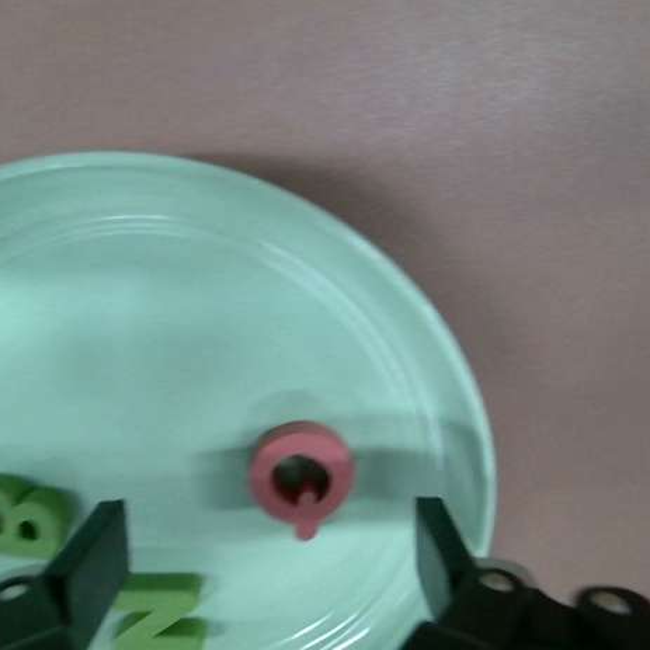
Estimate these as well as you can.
- What is the fingertip distance to the plate @ (93,326)? Roughly is fine.
- I estimate 77mm.
